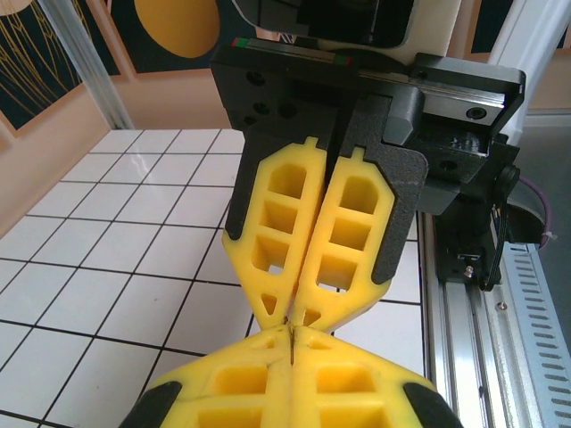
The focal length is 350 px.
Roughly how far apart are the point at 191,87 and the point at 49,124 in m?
0.307

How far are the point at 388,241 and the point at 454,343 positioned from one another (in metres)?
0.341

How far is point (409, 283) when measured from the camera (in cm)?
43.8

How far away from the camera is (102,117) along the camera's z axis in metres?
0.874

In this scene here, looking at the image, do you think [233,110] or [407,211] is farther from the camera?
[233,110]

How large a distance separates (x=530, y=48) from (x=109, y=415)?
0.576 metres

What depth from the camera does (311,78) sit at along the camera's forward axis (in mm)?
113

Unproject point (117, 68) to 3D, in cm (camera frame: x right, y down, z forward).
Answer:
(-38.6, -34.3, 81.2)

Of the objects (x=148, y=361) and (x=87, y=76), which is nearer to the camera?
(x=148, y=361)

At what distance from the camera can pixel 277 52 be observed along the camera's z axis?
0.396ft

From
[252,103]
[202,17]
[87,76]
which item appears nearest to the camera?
[252,103]

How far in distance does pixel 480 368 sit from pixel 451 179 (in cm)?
31.1

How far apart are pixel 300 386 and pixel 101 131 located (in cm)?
94.7

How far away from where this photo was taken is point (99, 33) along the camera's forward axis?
761mm

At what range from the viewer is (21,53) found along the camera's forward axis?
26.61 inches

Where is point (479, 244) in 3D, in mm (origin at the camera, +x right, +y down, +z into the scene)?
(249, 37, 446)

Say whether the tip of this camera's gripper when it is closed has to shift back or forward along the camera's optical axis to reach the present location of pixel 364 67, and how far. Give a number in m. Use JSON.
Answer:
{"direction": "forward", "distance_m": 0.023}

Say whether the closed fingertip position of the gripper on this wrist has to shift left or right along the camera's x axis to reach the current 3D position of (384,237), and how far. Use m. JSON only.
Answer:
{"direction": "right", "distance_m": 0.028}

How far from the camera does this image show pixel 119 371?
0.412m

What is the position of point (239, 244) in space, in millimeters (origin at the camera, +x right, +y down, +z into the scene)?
(-14, 9, 110)

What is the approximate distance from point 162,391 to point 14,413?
47.6 cm

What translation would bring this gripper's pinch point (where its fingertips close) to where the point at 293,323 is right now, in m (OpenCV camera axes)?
(0.002, -0.002, 0.012)

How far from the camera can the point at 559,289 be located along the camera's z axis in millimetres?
402

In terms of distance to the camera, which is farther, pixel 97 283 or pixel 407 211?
pixel 97 283

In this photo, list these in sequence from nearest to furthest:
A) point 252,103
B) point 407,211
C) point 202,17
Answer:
point 407,211
point 252,103
point 202,17

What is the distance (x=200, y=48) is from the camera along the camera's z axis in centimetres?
73.6

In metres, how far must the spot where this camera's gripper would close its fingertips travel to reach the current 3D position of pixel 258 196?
0.045
